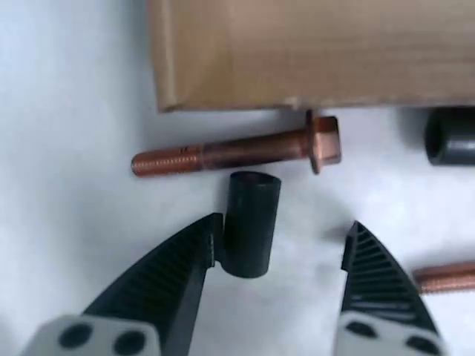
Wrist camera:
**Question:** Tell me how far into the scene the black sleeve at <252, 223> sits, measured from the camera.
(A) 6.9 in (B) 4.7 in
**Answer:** B

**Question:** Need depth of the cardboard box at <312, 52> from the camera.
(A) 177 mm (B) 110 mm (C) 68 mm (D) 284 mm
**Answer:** B

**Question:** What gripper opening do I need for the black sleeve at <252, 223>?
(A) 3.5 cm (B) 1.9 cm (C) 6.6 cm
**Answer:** B

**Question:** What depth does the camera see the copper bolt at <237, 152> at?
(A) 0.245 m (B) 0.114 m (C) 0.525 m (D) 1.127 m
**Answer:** B

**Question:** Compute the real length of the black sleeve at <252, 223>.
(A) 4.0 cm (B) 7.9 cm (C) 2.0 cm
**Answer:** A

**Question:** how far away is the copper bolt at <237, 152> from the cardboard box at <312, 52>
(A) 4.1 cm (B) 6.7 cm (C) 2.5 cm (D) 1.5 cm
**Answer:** A

